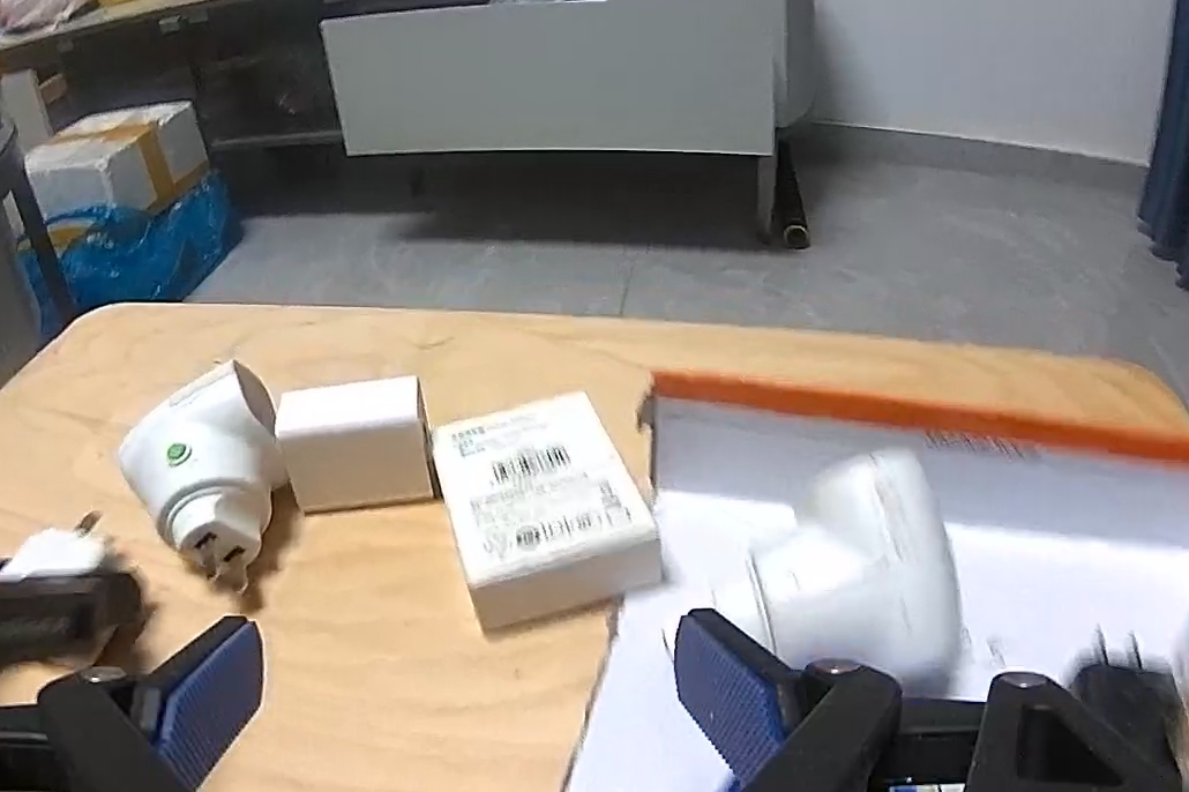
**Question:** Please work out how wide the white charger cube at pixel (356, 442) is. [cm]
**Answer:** Approx. 5.0 cm

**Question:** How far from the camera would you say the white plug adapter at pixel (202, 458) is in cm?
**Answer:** Approx. 27.8 cm

